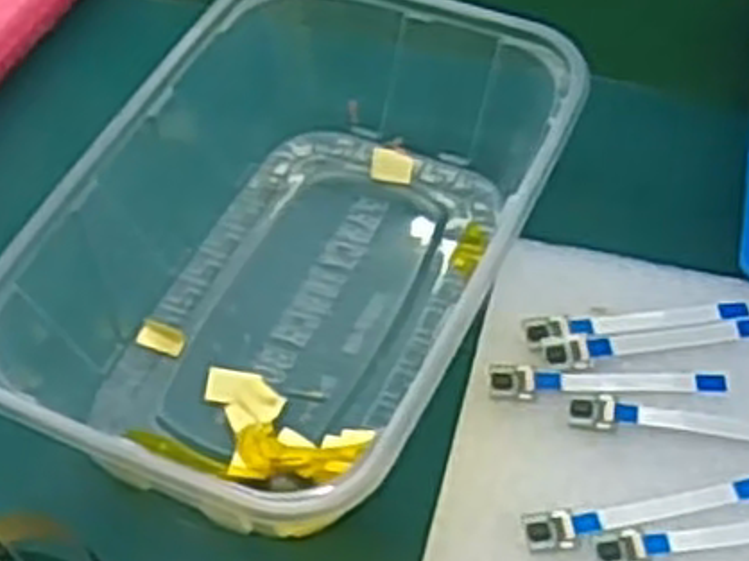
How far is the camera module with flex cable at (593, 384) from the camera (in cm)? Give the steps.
Edges: (488, 381), (728, 390)
Real size: about 6.2 cm
Apparent size = sqrt((728 - 488)^2 + (390 - 381)^2) = 240 px
Focal length: about 1230 px
Depth = focal length * real size / apparent size = 1230 * 6.2 / 240 = 31.8 cm
